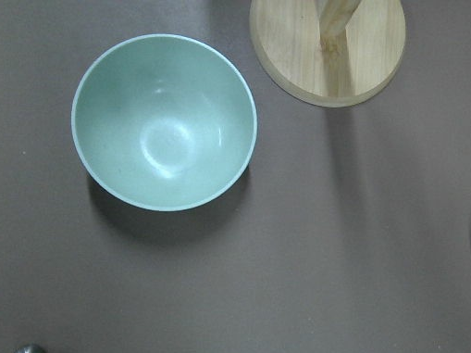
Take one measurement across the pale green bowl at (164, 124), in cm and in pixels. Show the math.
True size ≈ 13.3 cm
Opposite edges: (71, 122), (256, 122)
Size in pixels = 256 − 71 = 185 px
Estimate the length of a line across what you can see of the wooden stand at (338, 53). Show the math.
True size ≈ 13.6 cm
Opposite edges: (256, 53), (402, 53)
Size in pixels = 402 − 256 = 146 px
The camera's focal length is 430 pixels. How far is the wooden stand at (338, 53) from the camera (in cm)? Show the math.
Distance from the camera = focal length × true size / size in pixels = 430 × 13.6 / 146 = 40.1 cm
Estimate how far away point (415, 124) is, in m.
0.407
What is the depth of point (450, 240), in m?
0.402
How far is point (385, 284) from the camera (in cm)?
38.9
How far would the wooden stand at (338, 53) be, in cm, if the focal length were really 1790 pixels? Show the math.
Distance from the camera = focal length × true size / size in pixels = 1790 × 13.6 / 146 = 166.7 cm
